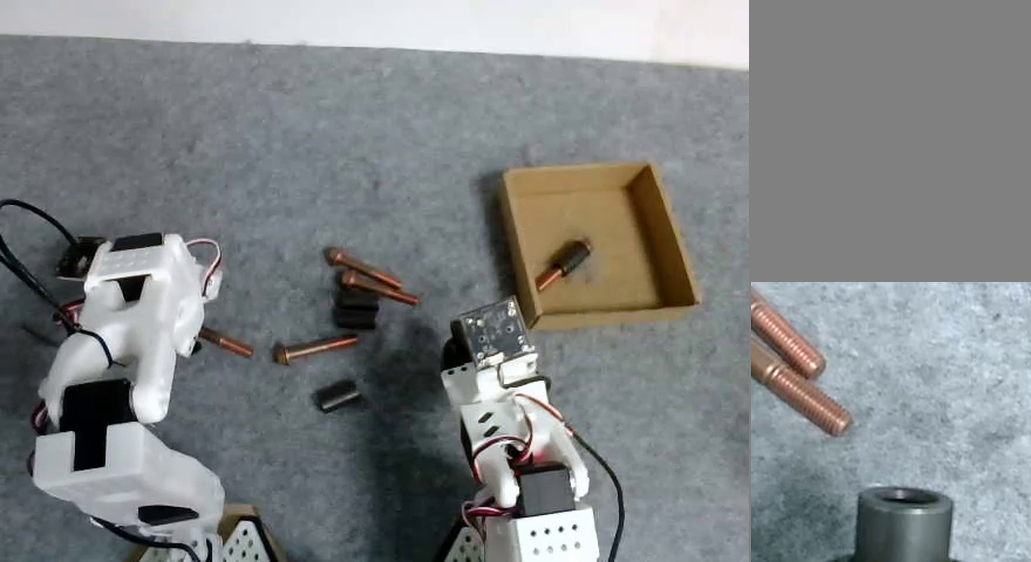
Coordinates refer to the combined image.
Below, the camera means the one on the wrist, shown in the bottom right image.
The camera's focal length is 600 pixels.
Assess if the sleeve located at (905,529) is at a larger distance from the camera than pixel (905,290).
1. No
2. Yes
1
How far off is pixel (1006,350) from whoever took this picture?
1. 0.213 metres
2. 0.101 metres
1
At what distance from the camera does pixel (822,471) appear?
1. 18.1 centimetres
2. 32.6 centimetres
1
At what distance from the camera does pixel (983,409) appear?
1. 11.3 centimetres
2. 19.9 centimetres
2
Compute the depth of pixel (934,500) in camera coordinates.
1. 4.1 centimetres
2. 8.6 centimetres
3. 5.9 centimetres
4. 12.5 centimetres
4
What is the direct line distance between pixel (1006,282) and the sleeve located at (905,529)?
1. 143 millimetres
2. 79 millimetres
1
